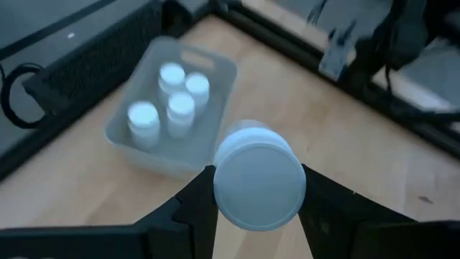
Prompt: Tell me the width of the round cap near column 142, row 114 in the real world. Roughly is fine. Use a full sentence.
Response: The round cap near column 142, row 114 is roughly 35 mm across.

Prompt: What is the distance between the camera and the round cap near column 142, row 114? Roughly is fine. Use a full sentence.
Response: From where the picture was taken, the round cap near column 142, row 114 is about 290 mm away.

